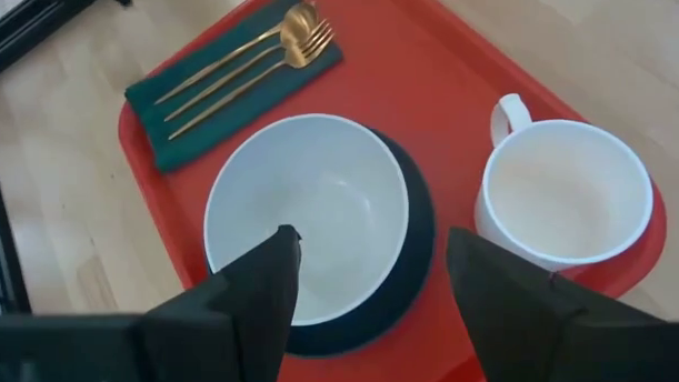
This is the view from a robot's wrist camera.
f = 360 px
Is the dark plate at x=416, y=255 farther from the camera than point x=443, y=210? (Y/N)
N

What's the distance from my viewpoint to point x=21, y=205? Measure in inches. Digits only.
17.2

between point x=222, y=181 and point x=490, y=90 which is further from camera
point x=490, y=90

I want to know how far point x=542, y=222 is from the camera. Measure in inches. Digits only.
9.5

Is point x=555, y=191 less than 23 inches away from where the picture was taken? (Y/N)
Y

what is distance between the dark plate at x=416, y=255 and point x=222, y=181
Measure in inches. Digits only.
6.2

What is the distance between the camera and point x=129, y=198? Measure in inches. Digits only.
15.7

